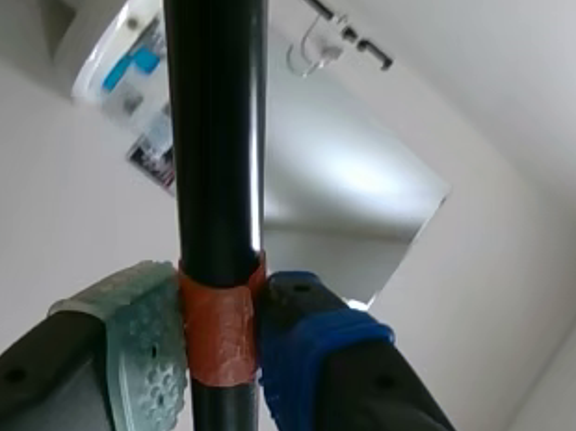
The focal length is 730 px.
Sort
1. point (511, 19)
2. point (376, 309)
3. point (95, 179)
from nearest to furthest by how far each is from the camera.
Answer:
point (511, 19) → point (95, 179) → point (376, 309)

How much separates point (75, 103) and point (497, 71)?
121.5 cm

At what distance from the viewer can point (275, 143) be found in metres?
2.321

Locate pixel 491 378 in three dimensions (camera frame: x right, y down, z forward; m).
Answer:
(0.719, 0.576, 2.534)

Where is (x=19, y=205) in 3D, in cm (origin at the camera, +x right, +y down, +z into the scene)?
(-75.7, -2.7, 205.6)

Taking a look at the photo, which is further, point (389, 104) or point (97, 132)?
point (389, 104)

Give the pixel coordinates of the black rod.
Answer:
(214, 52)

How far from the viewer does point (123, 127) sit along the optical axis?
2144mm

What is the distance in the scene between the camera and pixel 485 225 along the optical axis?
2.527 metres

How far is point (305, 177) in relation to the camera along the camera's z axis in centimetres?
235.2

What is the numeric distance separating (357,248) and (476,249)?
439 mm

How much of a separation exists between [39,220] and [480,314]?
1.487 meters

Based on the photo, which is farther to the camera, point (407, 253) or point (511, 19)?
point (407, 253)

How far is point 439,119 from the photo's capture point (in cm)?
247.5

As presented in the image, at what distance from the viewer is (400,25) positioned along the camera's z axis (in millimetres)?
2250

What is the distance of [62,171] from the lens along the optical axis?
2095 millimetres

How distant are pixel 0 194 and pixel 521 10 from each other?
1.468 m

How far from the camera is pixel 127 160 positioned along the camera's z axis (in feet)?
7.059
